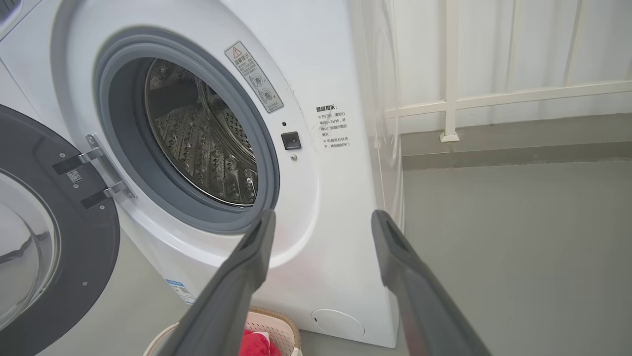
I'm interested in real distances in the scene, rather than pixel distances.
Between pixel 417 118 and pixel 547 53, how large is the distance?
0.451 metres

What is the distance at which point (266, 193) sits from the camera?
0.353 meters

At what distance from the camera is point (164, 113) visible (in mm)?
517

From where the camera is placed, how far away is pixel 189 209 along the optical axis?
47.1cm

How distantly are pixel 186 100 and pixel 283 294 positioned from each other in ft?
1.740

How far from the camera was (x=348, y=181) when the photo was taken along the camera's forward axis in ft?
0.916

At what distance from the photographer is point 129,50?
294 mm

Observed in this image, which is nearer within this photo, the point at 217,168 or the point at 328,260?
the point at 328,260

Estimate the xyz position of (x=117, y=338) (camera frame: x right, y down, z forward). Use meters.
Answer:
(-0.540, 0.441, 0.626)

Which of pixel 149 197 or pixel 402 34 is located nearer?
pixel 149 197

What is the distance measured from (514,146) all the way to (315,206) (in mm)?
876

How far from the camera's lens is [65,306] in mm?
405

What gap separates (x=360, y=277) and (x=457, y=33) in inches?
33.16

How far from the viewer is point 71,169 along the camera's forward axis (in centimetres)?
39.5

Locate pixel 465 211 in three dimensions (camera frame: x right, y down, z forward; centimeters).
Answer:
(46.1, 10.3, 72.8)

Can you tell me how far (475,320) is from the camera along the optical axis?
468 mm

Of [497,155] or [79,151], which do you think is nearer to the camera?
[79,151]

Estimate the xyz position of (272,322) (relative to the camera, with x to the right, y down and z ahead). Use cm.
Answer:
(-8.1, 27.6, 45.4)

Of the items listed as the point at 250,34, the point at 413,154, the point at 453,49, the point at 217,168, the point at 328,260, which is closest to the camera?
the point at 250,34

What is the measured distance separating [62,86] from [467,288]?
2.827 ft

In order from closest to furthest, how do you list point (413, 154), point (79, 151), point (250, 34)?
1. point (250, 34)
2. point (79, 151)
3. point (413, 154)

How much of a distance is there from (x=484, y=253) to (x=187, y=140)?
2.690ft

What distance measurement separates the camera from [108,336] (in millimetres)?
633
